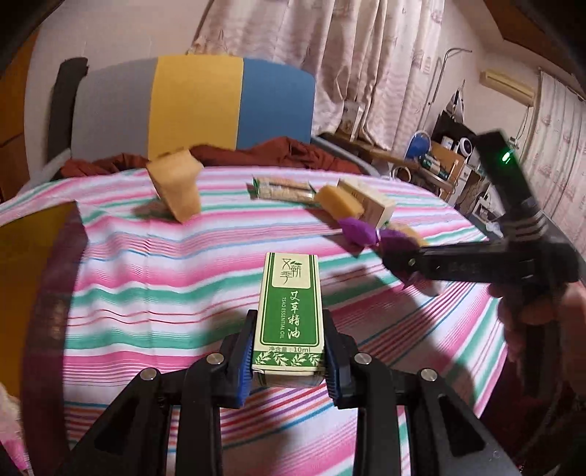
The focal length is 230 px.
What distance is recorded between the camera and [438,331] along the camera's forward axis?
0.650ft

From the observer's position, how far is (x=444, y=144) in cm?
176.1

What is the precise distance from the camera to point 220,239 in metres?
0.245

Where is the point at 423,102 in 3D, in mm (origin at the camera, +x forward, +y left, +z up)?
(1322, -1145, 1299)

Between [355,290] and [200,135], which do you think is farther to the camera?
[200,135]

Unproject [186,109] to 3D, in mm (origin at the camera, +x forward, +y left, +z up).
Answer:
(692, 402, 584)

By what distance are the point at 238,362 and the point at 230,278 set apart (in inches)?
5.25

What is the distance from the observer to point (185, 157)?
0.756 ft

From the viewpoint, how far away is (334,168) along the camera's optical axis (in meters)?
0.727

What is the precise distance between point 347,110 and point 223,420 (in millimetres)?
1479

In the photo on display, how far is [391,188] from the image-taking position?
0.584 metres

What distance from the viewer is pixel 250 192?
35.2 cm

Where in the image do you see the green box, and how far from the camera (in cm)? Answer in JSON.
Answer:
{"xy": [288, 309], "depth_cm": 10.7}

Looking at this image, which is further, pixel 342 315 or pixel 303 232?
pixel 303 232

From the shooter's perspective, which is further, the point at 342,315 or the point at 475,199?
the point at 475,199

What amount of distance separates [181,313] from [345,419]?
0.149 meters

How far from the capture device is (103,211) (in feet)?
0.724

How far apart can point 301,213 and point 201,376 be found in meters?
0.292
